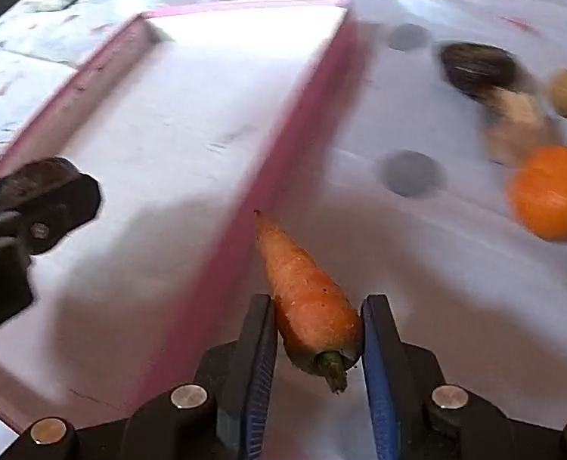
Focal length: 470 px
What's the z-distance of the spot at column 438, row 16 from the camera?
Approximately 276 mm
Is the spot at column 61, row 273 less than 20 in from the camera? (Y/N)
Y
